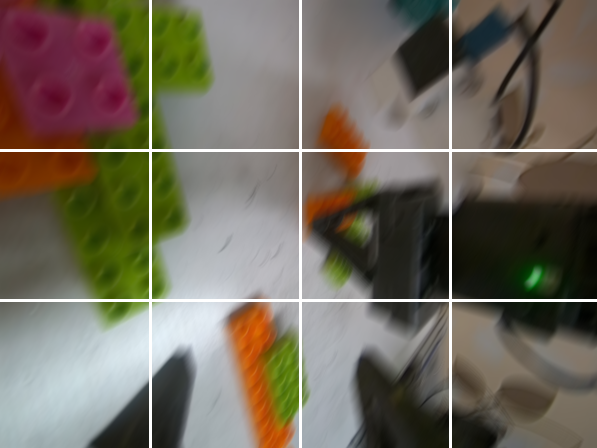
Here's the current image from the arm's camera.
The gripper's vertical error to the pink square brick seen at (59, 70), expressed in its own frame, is nine centimetres up.
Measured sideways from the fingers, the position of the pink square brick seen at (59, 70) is six centimetres to the left.
